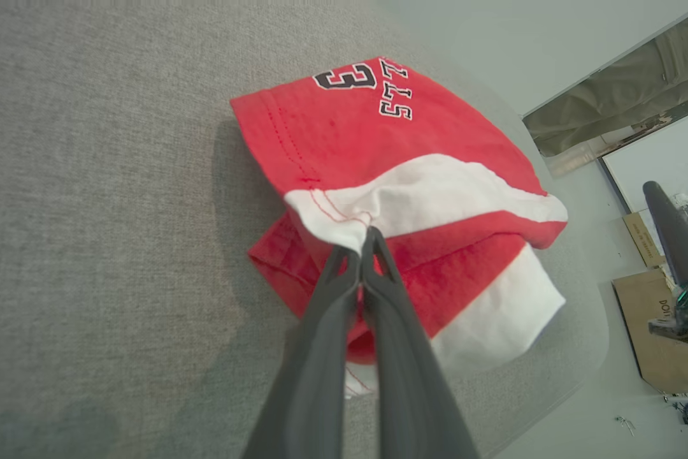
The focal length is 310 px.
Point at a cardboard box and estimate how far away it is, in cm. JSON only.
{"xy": [668, 359], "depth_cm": 138.4}
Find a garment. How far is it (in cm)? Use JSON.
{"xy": [379, 153], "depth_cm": 14.3}
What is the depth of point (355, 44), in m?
0.267
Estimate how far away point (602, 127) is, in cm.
128.9
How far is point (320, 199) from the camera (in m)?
0.107
